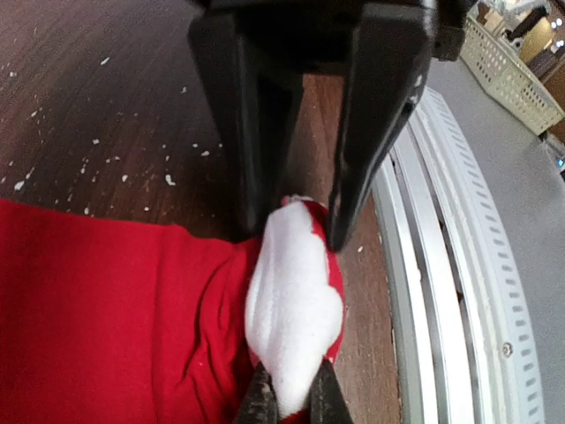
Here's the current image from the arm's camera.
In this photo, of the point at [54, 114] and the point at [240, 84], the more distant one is the point at [54, 114].
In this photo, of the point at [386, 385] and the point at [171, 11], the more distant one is the point at [171, 11].
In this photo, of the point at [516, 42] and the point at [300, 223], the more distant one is the point at [516, 42].
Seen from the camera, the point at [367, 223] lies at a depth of 15.7 cm.
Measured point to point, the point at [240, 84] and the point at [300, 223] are 4.9 cm apart.
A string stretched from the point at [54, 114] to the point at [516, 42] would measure 131.0 cm.
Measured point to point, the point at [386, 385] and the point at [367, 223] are 8.4 cm apart.
